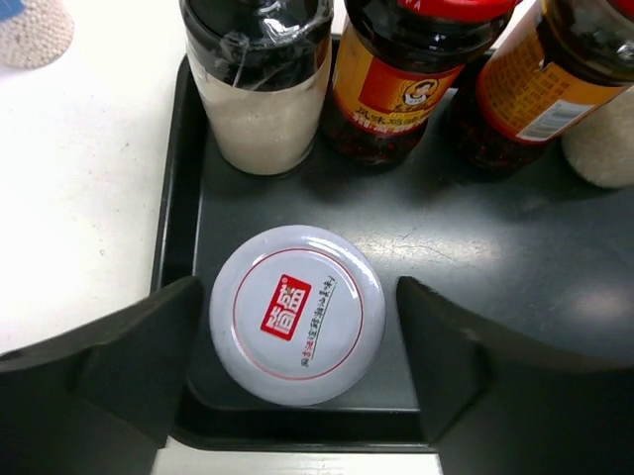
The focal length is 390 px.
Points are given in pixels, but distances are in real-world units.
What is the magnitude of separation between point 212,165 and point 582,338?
25.3 cm

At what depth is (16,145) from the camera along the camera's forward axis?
234 millimetres

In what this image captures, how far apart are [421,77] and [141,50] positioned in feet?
0.637

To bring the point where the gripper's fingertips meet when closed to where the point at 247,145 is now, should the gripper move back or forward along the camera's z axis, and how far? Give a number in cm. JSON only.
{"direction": "forward", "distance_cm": 5.6}

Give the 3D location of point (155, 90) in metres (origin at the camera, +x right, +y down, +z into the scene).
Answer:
(-0.100, -0.099, 0.249)

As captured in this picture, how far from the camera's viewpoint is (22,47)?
0.229 m

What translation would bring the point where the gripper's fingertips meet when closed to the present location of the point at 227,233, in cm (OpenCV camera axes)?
(-4.5, -2.3, 8.3)

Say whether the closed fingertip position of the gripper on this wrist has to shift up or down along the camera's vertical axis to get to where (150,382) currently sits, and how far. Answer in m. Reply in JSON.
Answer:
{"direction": "down", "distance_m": 0.022}

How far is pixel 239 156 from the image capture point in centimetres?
22.1

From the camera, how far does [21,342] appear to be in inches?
8.31

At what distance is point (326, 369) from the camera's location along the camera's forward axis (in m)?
0.124

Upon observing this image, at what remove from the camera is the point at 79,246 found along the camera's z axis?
22.4 centimetres

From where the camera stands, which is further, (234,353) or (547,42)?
(547,42)

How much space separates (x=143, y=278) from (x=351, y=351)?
0.148 metres

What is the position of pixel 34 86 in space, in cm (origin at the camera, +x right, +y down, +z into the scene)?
(-17.5, -10.0, 24.3)

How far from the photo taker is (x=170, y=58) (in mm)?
255

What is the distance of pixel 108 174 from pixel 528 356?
0.789 ft

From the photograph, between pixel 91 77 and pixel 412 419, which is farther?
pixel 91 77

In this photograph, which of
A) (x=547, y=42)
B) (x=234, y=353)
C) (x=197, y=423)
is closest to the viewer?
(x=234, y=353)

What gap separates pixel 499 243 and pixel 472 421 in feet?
0.624

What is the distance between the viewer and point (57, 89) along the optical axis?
244 millimetres

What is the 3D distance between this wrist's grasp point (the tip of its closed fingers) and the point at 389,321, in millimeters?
100

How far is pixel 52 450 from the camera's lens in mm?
69

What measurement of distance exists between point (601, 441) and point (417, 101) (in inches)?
6.21

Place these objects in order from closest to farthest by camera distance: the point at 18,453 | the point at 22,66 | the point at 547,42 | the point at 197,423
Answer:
the point at 18,453 → the point at 547,42 → the point at 197,423 → the point at 22,66

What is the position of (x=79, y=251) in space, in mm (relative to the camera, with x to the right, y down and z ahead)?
(-134, 5, 224)
